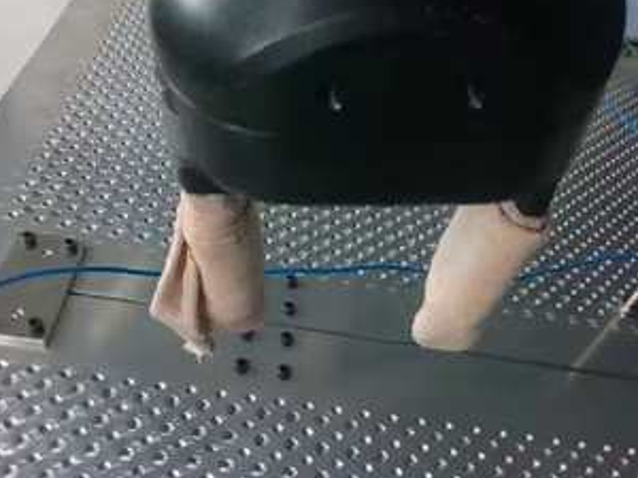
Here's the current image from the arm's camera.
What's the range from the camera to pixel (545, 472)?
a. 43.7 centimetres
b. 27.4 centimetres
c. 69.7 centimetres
a
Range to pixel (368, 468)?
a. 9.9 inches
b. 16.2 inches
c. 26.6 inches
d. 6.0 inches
b
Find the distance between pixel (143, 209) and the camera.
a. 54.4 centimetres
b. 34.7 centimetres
a
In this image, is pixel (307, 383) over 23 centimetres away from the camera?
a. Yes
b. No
a
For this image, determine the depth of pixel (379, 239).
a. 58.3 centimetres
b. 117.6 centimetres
a
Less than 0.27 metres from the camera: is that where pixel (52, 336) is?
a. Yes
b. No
b
